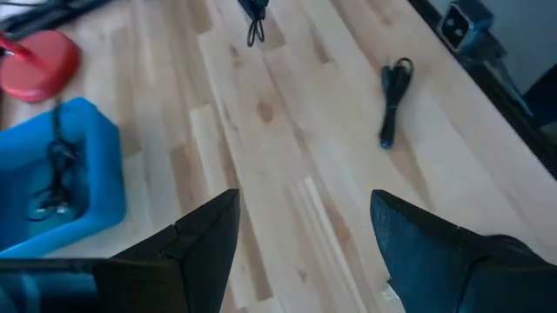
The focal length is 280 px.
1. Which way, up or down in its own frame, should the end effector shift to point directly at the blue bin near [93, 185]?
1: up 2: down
2
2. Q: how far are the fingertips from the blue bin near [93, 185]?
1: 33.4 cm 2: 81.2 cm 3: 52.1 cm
1
